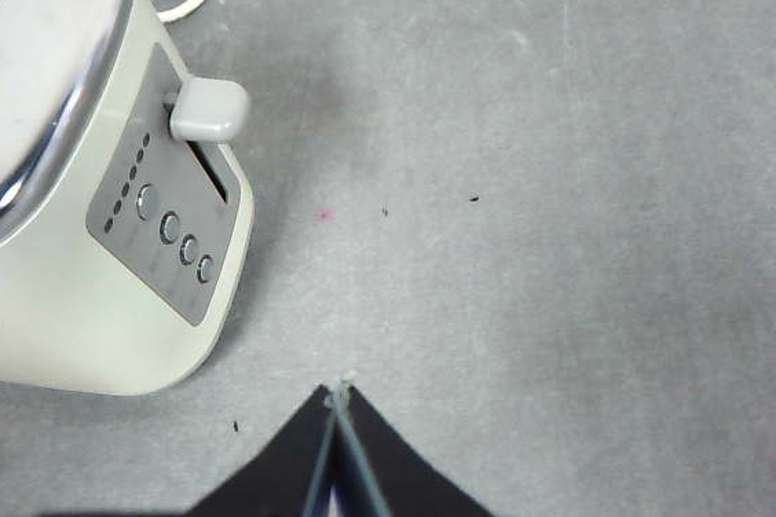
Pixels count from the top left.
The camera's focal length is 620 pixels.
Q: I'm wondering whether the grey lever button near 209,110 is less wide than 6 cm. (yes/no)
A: Yes
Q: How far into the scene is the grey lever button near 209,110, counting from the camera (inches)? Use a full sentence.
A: Relative to the camera, the grey lever button near 209,110 sits at a depth of 9.7 in.
